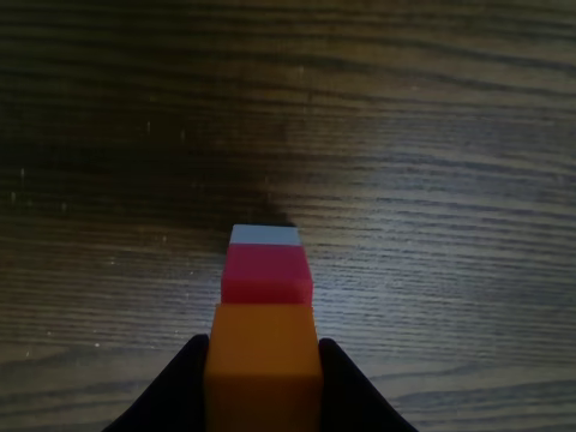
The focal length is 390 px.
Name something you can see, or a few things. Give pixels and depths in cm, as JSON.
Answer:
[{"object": "red cube", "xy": [267, 276], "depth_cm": 11.1}]

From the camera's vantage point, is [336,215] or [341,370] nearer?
[341,370]

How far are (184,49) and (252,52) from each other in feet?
0.081

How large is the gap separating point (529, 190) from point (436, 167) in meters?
0.040

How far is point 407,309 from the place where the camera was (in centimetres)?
17.1

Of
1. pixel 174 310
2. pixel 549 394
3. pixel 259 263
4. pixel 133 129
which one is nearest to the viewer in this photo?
pixel 259 263

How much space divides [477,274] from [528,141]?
5.7 centimetres

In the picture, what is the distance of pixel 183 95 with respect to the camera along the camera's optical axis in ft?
0.465

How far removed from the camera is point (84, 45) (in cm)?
13.5

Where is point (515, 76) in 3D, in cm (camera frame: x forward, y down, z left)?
(14.8, -5.1, -8.3)

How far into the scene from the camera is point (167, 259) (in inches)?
6.23

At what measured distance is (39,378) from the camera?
170mm

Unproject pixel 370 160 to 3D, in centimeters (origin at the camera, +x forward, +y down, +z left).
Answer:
(15.3, -2.2, -3.1)

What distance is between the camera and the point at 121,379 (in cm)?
17.3

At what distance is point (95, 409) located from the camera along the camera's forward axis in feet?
0.578

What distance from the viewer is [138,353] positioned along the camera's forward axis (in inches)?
6.67

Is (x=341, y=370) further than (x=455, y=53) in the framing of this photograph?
No

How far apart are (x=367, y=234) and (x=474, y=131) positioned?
0.056 meters
